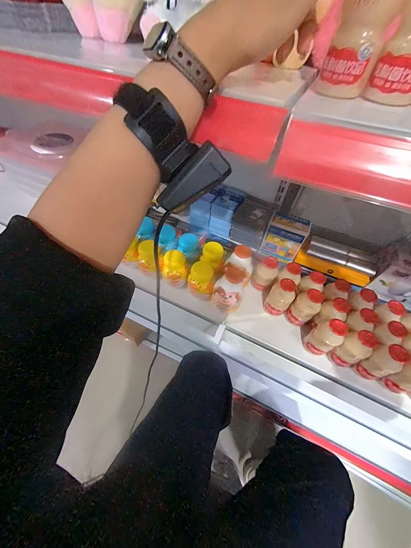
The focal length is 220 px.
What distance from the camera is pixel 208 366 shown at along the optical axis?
0.634m

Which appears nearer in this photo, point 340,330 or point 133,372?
point 340,330

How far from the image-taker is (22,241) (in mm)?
169

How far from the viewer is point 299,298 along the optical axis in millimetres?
417

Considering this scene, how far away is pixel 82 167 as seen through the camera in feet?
0.581

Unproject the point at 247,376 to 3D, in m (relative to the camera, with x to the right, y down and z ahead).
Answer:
(0.196, 0.480, 1.027)

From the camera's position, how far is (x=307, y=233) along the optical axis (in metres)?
0.475

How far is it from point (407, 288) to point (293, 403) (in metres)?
0.690

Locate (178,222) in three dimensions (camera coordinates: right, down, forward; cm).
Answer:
(-7.4, -13.8, 59.0)

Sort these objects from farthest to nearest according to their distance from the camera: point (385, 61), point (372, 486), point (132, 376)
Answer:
point (132, 376), point (372, 486), point (385, 61)

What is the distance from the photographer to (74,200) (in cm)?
18.3

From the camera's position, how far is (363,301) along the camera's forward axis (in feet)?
1.336

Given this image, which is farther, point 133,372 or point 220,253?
point 133,372

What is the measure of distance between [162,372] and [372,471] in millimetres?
794

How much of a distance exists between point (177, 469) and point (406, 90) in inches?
28.71

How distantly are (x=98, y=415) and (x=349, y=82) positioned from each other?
1214 millimetres

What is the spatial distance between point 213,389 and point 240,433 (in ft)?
1.711

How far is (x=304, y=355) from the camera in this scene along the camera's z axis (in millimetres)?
448

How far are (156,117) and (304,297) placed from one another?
0.365 metres

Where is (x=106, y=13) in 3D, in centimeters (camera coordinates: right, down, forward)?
(-15.8, -41.7, 35.0)

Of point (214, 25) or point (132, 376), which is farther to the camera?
point (132, 376)

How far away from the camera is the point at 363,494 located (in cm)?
63.7

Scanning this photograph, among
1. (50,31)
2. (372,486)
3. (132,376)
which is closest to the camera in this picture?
(50,31)
